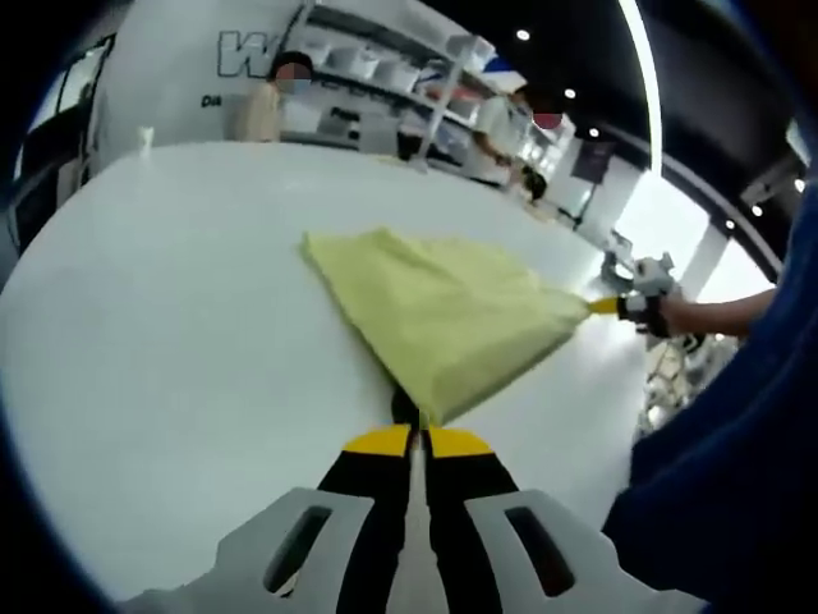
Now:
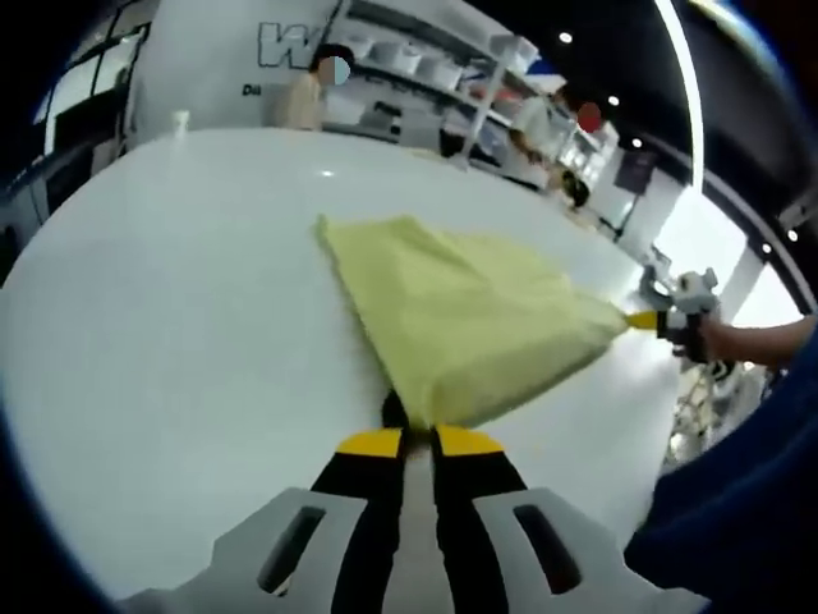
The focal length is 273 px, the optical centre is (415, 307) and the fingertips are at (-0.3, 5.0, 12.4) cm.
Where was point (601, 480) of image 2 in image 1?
[578, 456]
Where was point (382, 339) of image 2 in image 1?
[382, 347]
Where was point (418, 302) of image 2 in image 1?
[409, 311]
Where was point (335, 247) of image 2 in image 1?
[321, 263]
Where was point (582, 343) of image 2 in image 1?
[550, 333]
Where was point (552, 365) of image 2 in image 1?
[524, 355]
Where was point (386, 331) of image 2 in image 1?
[385, 340]
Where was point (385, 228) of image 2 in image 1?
[368, 243]
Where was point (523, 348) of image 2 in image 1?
[499, 344]
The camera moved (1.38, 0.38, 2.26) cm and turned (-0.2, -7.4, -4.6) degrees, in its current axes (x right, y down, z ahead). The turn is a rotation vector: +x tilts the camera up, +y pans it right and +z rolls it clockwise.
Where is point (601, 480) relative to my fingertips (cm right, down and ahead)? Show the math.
Same point in image 1: (578, 456)
Lens distortion: too large to triangulate
Depth by eye ≈ 13.0 cm
Right of the camera ≈ 13.2 cm
Down from the camera ≈ 12.3 cm
From the fingertips = (right, down, depth) - fingertips = (13.2, 12.3, 13.0) - (-0.3, 5.0, 12.4) = (13.5, 7.3, 0.6) cm
Would the fingertips close on that exact spot? no
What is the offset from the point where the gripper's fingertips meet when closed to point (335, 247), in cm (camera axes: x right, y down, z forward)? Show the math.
Same point in image 1: (321, 263)
Lens distortion: too large to triangulate
Depth by eye ≈ 22.9 cm
Right of the camera ≈ -7.1 cm
Down from the camera ≈ -5.2 cm
From the fingertips = (right, down, depth) - fingertips = (-7.1, -5.2, 22.9) - (-0.3, 5.0, 12.4) = (-6.8, -10.2, 10.5) cm
Would the fingertips close on that exact spot? no
